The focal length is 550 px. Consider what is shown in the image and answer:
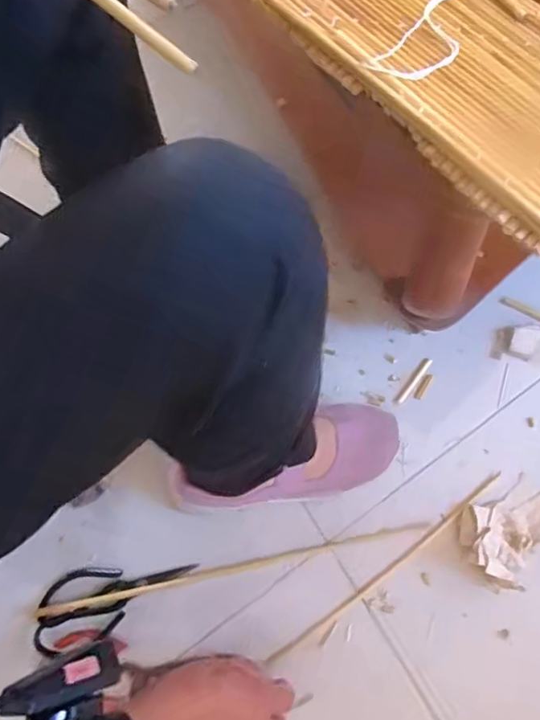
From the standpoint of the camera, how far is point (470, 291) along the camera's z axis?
59.8 cm

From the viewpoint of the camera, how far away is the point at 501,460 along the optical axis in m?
0.629

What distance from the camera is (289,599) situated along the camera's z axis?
2.124 feet

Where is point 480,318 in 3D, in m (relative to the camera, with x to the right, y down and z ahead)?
(0.286, -0.056, 0.683)

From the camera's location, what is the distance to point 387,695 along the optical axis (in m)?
0.609

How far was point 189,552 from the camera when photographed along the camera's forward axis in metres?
0.682

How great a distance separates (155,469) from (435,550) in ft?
1.040

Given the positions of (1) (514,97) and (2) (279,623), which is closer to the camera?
(1) (514,97)

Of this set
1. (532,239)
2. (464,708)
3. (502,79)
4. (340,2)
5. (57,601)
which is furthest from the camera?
(57,601)

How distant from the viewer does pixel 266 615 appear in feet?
2.119

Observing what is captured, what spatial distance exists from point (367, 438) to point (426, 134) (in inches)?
15.31

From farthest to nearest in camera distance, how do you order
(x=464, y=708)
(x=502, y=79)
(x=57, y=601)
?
(x=57, y=601) > (x=464, y=708) > (x=502, y=79)

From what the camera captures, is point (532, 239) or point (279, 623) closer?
point (532, 239)

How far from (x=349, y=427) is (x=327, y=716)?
0.284 m

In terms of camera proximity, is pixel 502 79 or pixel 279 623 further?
pixel 279 623

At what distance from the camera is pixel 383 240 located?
0.692 m

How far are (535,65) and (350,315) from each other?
1.386 feet

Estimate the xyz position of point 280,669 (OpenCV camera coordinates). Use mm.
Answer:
(28, 311, 624)

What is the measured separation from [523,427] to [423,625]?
0.805 ft

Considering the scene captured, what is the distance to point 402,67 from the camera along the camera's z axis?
1.102ft

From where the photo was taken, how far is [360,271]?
71.5 centimetres

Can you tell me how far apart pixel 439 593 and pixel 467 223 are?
406 millimetres

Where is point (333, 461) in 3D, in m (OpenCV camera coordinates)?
(0.084, 0.109, 0.633)
